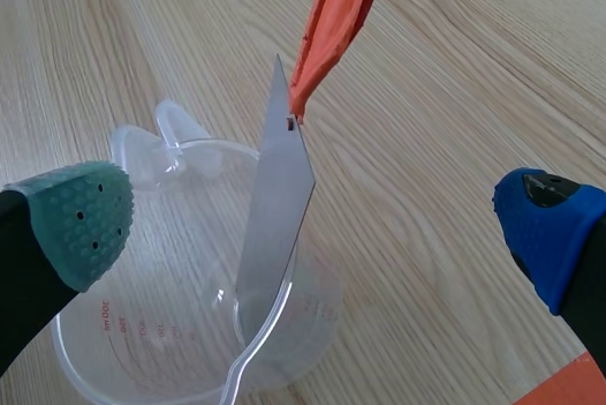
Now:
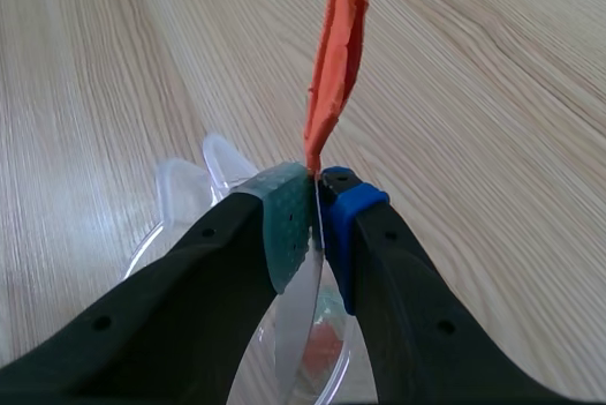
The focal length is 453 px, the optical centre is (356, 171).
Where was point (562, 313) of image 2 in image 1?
[505, 267]
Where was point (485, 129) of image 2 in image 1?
[437, 99]
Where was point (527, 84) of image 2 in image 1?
[476, 56]
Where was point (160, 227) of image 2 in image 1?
hidden
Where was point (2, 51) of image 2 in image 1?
out of view
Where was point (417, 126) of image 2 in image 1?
[373, 98]
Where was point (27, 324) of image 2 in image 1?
out of view
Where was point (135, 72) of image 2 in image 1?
[101, 56]
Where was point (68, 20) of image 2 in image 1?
[34, 7]
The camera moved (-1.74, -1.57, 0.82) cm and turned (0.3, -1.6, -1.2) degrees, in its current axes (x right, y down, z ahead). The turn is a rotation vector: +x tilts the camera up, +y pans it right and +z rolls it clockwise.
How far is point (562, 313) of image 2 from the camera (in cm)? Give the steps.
In image 1: (505, 267)
Lens distortion: small
Corrected for the turn = (505, 267) rotated by (-0.3, 1.6, 1.2) degrees = (517, 274)
Shift in x = 517 − 562 = -45 px
Pixels from centre = 517 − 356 = 161 px
Depth = (focal length × move right − pixels from centre × move ahead) ÷ shift = (453 × (-1.74) − 161 × 0.82) ÷ (-45) = (-788.22 − 132.02) ÷ (-45) = -920.24 ÷ (-45) = 20.4 cm
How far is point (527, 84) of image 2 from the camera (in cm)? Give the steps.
In image 1: (476, 56)
Lens distortion: small
Corrected for the turn = (476, 56) rotated by (-0.3, 1.6, 1.2) degrees = (492, 60)
Shift in x = 492 − 527 = -35 px
Pixels from centre = 492 − 356 = 136 px
Depth = (focal length × move right − pixels from centre × move ahead) ÷ shift = (453 × (-1.74) − 136 × 0.82) ÷ (-35) = (-788.22 − 111.52) ÷ (-35) = -899.74 ÷ (-35) = 25.7 cm
